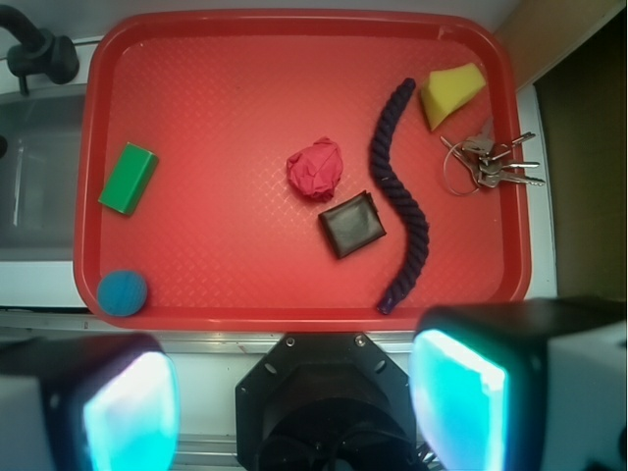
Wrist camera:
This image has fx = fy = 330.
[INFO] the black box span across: 4.8 cm.
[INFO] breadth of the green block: 3.5 cm.
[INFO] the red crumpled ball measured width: 4.9 cm.
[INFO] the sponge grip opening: 4.0 cm.
